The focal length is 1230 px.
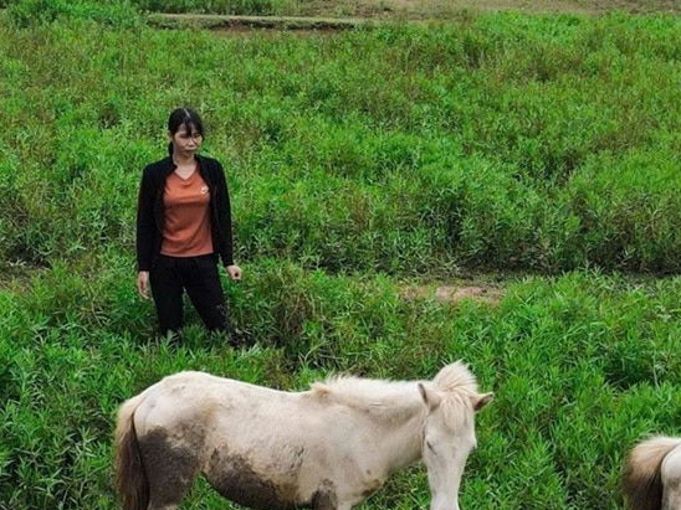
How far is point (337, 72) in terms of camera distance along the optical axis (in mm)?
14188

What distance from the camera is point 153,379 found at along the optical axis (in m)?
6.92

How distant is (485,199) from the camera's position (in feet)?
33.2

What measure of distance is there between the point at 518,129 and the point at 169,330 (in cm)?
575

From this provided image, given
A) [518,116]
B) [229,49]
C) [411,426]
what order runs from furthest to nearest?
[229,49] → [518,116] → [411,426]

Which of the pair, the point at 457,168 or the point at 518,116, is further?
the point at 518,116

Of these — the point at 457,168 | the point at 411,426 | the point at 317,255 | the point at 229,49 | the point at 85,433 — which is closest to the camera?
the point at 411,426

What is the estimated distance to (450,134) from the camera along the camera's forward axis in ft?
40.3

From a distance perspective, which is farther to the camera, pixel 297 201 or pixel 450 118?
pixel 450 118

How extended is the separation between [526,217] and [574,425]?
343 centimetres

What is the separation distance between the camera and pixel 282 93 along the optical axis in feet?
44.7

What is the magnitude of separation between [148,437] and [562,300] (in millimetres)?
3886

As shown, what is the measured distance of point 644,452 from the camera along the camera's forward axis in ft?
17.4

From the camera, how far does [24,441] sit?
20.8 feet

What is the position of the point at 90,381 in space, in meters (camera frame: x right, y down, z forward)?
(-1.43, 0.72, 6.87)

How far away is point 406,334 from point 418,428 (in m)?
2.81

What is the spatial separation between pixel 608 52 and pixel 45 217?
8701 millimetres

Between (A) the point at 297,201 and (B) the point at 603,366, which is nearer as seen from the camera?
(B) the point at 603,366

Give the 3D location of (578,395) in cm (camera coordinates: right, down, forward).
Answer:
(132, 80, 710)

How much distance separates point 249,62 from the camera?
1460 cm

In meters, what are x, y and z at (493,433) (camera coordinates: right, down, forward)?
(0.80, 0.95, 6.57)

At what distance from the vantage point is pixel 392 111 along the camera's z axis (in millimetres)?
13036

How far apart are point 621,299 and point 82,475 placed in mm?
4142
